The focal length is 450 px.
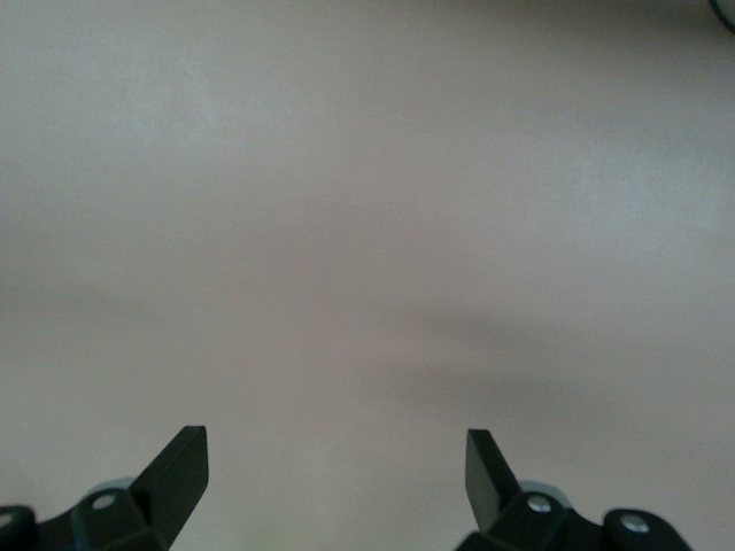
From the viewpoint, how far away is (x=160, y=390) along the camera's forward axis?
22.85 inches

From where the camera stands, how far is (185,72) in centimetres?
50.9

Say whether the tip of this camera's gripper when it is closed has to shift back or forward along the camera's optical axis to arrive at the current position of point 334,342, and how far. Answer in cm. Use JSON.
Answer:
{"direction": "forward", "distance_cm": 41.4}

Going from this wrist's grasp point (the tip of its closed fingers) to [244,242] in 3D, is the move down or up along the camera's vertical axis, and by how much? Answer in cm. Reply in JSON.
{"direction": "up", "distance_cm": 10.2}

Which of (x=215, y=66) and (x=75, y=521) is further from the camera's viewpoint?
(x=215, y=66)

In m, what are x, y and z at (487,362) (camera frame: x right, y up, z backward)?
(0.156, -0.113, -0.591)

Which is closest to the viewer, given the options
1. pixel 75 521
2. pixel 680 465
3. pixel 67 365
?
pixel 75 521

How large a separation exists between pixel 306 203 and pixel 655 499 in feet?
2.134

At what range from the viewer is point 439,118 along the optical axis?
0.530 m

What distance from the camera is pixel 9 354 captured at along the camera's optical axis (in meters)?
0.562

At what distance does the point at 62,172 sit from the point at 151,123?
0.123m

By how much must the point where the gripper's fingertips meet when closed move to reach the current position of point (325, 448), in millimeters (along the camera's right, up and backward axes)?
(-50, -174, -442)

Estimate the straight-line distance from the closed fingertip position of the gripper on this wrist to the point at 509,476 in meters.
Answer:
0.067

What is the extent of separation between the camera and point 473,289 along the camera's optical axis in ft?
1.877

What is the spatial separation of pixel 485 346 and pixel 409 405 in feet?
0.424

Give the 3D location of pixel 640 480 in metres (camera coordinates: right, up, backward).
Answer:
(0.388, -0.293, -0.633)

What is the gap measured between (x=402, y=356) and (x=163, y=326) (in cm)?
30.9

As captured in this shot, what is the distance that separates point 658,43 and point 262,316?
0.584 metres

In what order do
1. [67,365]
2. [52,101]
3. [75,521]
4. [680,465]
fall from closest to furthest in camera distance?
1. [75,521]
2. [52,101]
3. [67,365]
4. [680,465]

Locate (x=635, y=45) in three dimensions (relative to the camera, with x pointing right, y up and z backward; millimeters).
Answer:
(316, 276, -524)

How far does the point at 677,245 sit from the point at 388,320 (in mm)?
387

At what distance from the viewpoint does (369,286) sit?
0.566 meters

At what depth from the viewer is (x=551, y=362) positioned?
0.595m

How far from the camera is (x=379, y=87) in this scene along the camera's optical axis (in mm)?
521

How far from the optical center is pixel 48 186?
52.6 centimetres
